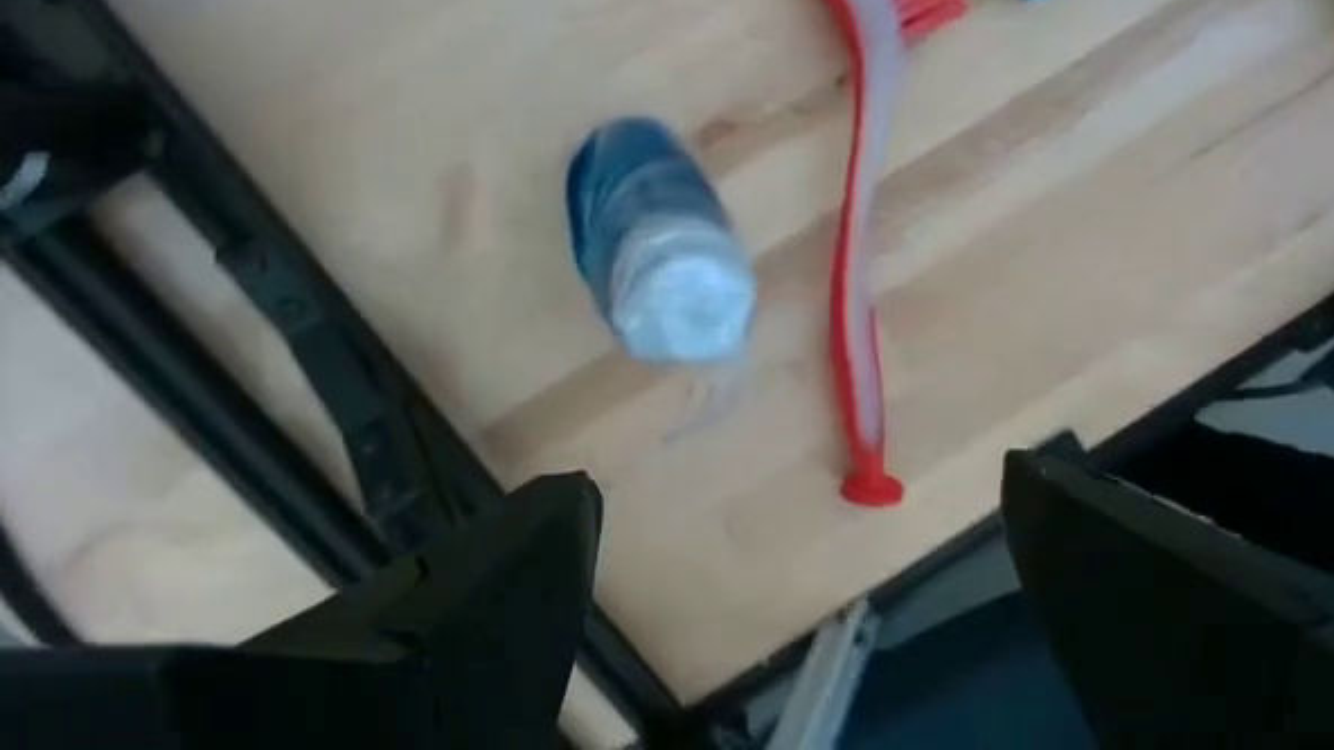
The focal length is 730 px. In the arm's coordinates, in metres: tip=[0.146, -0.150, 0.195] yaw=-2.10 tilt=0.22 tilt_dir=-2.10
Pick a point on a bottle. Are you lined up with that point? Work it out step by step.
Bottle: at (663, 262)
Spot straight below the gripper: (642, 233)
Error right in the picture ≈ -0.013 m (measured in the arm's xy plane; from this camera angle, the point appears right of the landing spot)
Error up in the picture ≈ 0.024 m (measured in the arm's xy plane; from this camera angle, the point appears below the landing spot)
Picture right, in the arm's axes = (cos(yaw), sin(yaw)) = (cos(-2.10), sin(-2.10)) = (-0.505, -0.863)
Picture up, in the arm's axes = (-sin(yaw), cos(yaw)) = (0.863, -0.505)
Move = error right × picture right + error up × picture up = -0.013 × (-0.505, -0.863) + 0.024 × (0.863, -0.505) = (0.027, -0.001) m
Target = tip + move = (0.146, -0.150) + (0.027, -0.001) = (0.173, -0.151) m
Length of the move = √(0.027² + (-0.001)²) = 0.027 m
Lined up (within 0.02 m)? 0.027 ≥ 0.02, so no
